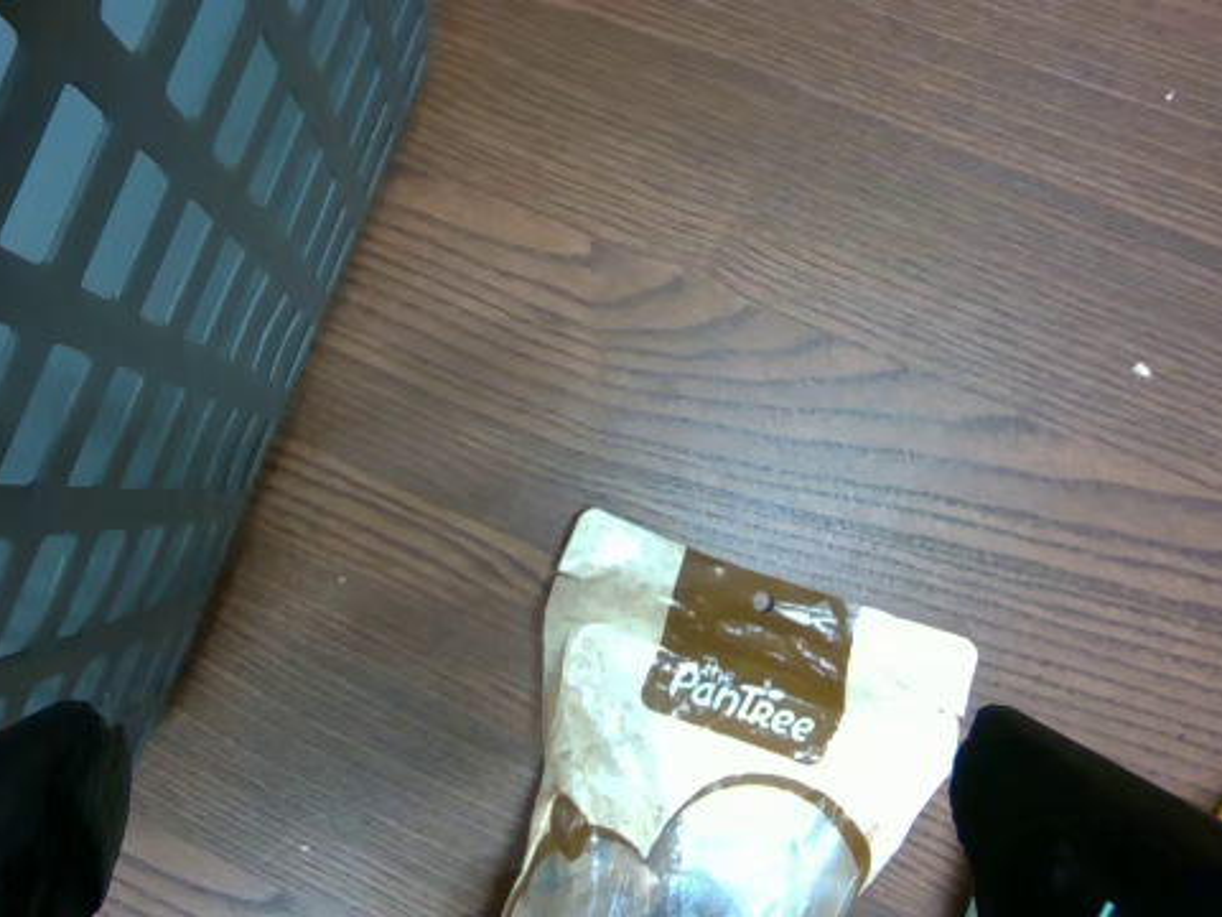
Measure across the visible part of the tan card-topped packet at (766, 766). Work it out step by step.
True size ≈ 14.3 cm
Edge pixels: (542, 710), (922, 805)
Apparent size = √((922 − 542)² + (805 − 710)²) = 392 px
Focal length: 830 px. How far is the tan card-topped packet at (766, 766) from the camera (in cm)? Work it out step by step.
Depth = focal length × true size ÷ apparent size = 830 × 14.3 ÷ 392 = 30.3 cm
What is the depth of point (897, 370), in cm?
32.2
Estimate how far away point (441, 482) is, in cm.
32.8
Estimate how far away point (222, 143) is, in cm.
18.1
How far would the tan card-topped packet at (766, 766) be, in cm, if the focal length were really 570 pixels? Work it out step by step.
Depth = focal length × true size ÷ apparent size = 570 × 14.3 ÷ 392 = 20.8 cm
